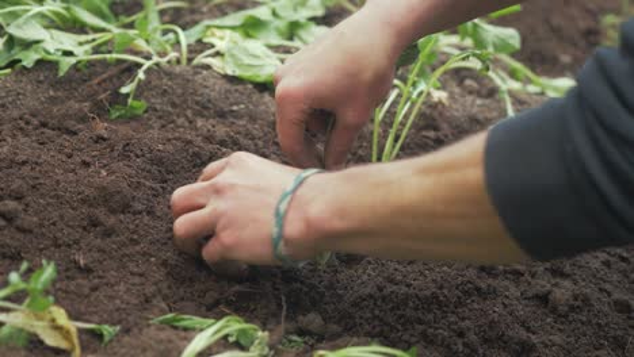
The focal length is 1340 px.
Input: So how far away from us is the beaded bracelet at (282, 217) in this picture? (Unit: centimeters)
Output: 96.5 centimeters.
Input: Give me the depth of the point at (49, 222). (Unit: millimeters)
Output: 1088 millimeters.
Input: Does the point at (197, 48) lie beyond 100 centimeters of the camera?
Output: Yes.
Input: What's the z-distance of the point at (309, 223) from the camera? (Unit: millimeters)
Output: 953 millimeters.
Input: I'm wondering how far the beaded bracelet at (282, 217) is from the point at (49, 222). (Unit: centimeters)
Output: 22.8 centimeters.
